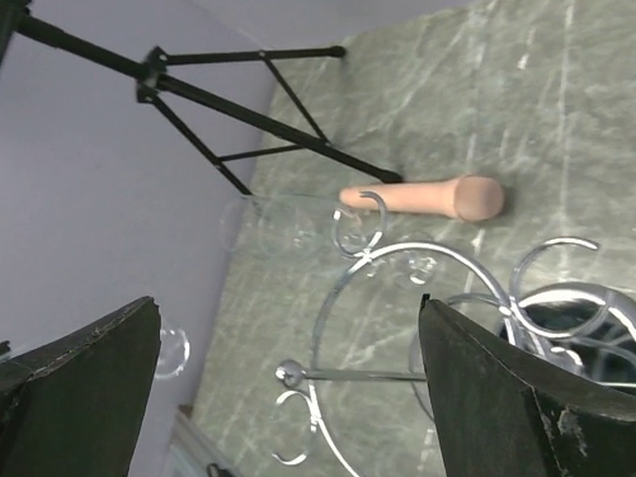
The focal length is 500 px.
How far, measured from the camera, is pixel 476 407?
98 mm

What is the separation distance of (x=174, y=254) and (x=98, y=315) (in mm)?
165

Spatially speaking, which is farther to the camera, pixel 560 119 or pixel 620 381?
pixel 560 119

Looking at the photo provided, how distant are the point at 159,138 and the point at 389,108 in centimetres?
41.1

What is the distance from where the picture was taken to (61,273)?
2.586ft

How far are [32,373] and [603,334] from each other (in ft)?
1.43

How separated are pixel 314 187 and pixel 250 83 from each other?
1.001 feet

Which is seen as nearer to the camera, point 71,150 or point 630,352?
point 630,352

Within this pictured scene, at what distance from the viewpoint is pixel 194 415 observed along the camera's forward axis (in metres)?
0.91

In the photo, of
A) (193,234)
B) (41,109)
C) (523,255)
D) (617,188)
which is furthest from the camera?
(193,234)

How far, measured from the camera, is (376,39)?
73.1cm

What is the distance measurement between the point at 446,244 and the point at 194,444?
0.60m

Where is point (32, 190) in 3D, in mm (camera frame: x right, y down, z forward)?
(-437, -73, 749)

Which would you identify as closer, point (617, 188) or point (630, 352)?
point (630, 352)

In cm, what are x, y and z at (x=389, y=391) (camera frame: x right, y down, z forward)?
(8.2, 17.6, 57.4)

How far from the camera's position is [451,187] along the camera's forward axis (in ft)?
1.68

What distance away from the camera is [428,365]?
0.448ft

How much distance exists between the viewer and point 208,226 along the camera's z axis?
3.051ft

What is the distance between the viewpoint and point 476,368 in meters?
0.10

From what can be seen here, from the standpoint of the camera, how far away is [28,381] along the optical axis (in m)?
0.08

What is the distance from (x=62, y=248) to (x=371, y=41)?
576 millimetres

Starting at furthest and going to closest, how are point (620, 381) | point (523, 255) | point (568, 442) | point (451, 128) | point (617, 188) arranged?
1. point (451, 128)
2. point (523, 255)
3. point (617, 188)
4. point (620, 381)
5. point (568, 442)

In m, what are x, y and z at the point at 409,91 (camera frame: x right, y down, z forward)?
(0.119, -0.191, 0.655)
